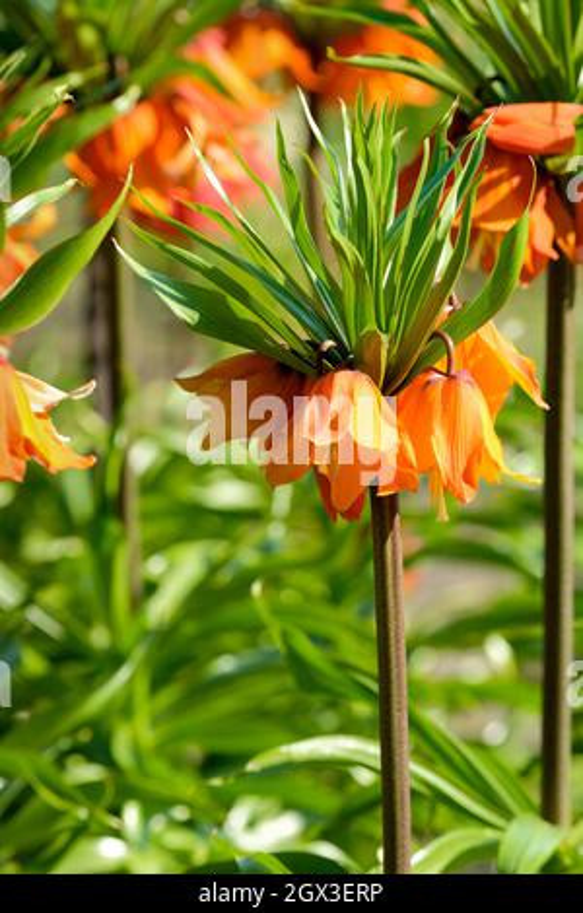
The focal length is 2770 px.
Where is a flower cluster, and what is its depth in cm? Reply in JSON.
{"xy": [374, 420], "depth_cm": 111.2}
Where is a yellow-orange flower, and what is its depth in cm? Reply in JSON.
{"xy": [451, 434], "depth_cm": 114.2}
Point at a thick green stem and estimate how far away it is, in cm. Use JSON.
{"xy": [391, 684], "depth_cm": 116.1}
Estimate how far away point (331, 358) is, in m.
1.155
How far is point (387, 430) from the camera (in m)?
1.118
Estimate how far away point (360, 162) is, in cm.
116.6
